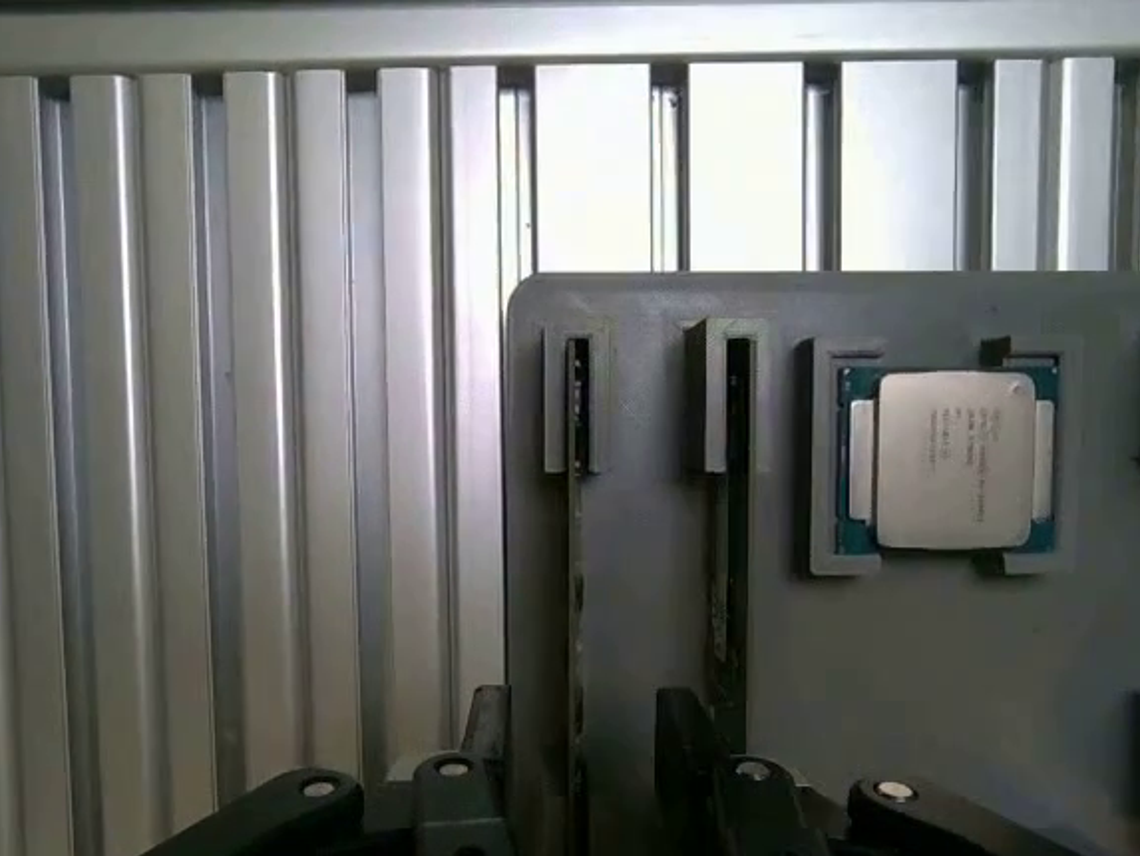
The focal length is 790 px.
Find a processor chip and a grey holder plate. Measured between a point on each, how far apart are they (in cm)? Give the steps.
Processor chip: at (942, 456), depth ≈ 18.4 cm
Grey holder plate: at (661, 600), depth ≈ 20.1 cm
Offset in the image plane ≈ 7.3 cm
Depth offset = 20.1 − 18.4 = 1.7 cm
Distance = √(offset in the image plane² + depth offset²) = √(7.3² + 1.7²) = 7.5 cm
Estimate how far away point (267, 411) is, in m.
0.209
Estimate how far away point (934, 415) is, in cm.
18.3
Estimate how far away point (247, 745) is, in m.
0.213
